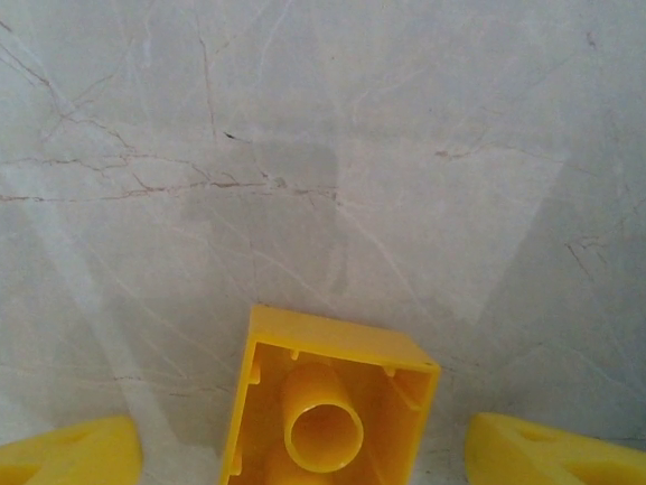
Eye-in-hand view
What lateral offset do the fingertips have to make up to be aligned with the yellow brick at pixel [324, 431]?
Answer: 0.004 metres to the right
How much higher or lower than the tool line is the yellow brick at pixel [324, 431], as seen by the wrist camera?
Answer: 0.011 metres up
